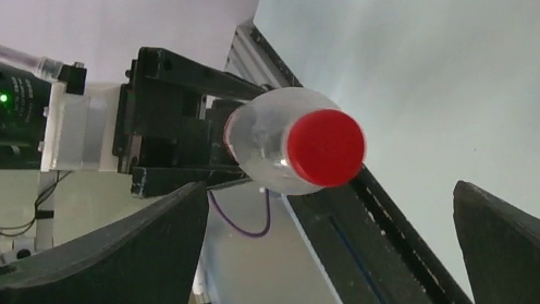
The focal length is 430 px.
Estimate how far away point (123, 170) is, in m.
0.285
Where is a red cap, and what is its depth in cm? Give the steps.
Location: (324, 140)
Endpoints: (321, 185), (330, 109)
Apparent size = sqrt((330 - 321)^2 + (185 - 109)^2) = 77 px
Actual size ≈ 2.9 cm
Depth = focal length * actual size / apparent size = 430 * 2.9 / 77 = 16.2 cm
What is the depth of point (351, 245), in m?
0.516
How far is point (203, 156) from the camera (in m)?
0.341
